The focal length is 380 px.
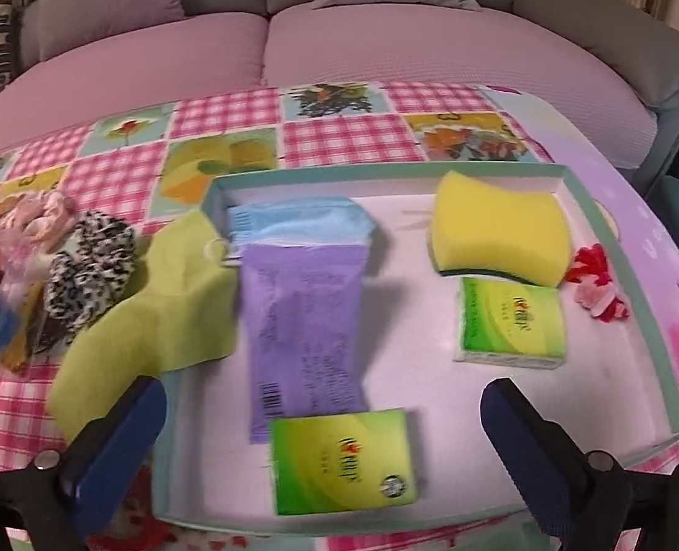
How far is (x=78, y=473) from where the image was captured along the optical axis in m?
0.058

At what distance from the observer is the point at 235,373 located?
0.206 metres

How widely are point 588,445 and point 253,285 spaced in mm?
210

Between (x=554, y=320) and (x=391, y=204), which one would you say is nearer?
(x=554, y=320)

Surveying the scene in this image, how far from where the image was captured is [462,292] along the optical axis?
20.7 centimetres

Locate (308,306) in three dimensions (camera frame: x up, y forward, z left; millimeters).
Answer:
(-15, 181, 15)

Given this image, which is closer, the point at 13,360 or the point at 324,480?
the point at 324,480

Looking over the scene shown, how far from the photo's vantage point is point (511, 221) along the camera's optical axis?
0.225 m

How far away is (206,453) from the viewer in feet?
0.581

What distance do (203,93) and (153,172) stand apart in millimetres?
195

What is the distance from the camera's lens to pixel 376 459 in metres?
0.154

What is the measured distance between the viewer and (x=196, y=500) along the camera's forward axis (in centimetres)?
16.0

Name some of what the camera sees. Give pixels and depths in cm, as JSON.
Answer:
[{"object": "blue packet", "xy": [298, 219], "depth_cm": 23.6}, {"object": "yellow sponge", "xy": [499, 225], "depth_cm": 22.3}, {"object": "green tissue pack", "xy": [345, 460], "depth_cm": 15.4}, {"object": "shallow tray", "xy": [581, 357], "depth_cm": 20.1}, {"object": "purple packet", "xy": [304, 327], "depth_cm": 18.4}]

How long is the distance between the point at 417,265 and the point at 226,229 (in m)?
0.142

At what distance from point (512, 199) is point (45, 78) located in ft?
2.937

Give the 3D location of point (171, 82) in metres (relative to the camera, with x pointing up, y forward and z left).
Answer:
(0.287, 0.471, 0.248)

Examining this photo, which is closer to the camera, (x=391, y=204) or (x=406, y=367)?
(x=406, y=367)

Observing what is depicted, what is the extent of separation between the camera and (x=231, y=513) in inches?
6.25
